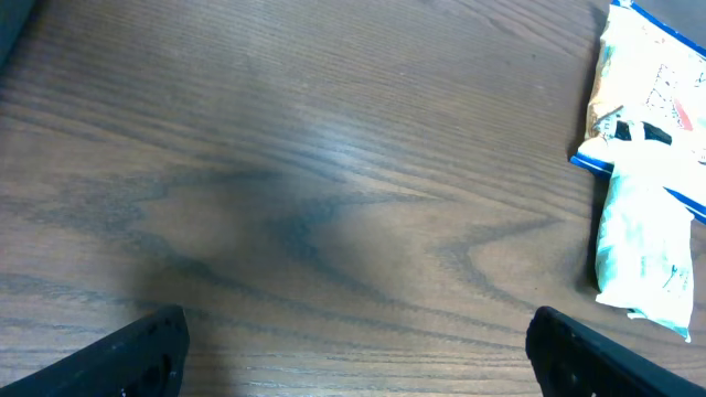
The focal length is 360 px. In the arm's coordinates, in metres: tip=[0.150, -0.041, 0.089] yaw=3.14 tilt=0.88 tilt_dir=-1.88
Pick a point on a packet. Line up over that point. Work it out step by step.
Packet: pixel (643, 145)
Spot straight below the gripper: (283, 331)
Error right in the picture ≈ 0.276 m
Error up in the picture ≈ 0.146 m
Picture right, in the arm's axes = (cos(yaw), sin(yaw)) = (cos(3.14), sin(3.14)) = (-1.000, 0.002)
Picture up, in the arm's axes = (-sin(yaw), cos(yaw)) = (-0.002, -1.000)
Move = error right * picture right + error up * picture up = 0.276 * (-1.000, 0.002) + 0.146 * (-0.002, -1.000) = (-0.276, -0.145) m
New position = tip + move = (0.150, -0.041) + (-0.276, -0.145) = (-0.126, -0.186) m
Length of the move = sqrt((-0.276)^2 + (-0.145)^2) = 0.312 m
Lined up to begin with (within 0.02 m)? 0.312 >= 0.02, so no
